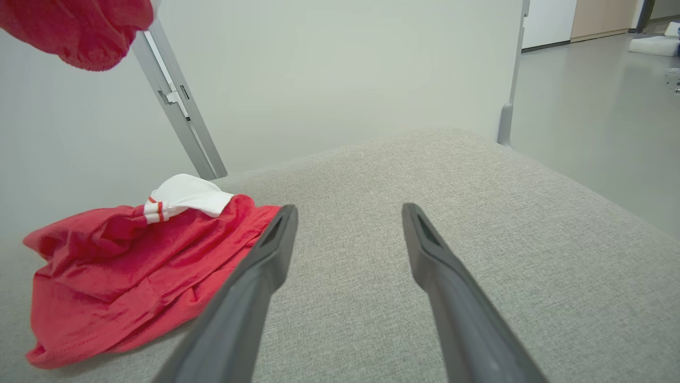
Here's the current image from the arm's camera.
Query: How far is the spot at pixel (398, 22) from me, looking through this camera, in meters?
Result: 0.681 m
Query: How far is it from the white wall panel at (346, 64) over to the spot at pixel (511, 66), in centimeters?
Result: 52.9 cm
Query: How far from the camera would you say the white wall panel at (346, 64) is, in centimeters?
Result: 70.1 cm
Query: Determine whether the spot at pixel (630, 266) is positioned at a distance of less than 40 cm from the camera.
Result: yes
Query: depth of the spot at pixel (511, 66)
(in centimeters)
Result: 80.6 cm
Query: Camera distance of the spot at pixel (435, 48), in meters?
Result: 0.735 m
